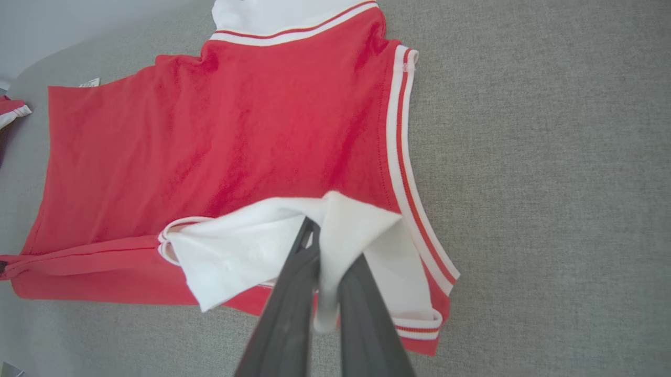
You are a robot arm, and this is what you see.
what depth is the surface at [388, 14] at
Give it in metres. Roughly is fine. 0.20
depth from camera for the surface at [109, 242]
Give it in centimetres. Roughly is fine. 22
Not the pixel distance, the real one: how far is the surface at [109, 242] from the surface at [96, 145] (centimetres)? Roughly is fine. 11
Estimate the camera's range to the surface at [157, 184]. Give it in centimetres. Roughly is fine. 22
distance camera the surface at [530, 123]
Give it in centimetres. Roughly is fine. 16
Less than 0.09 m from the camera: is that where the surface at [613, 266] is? No.
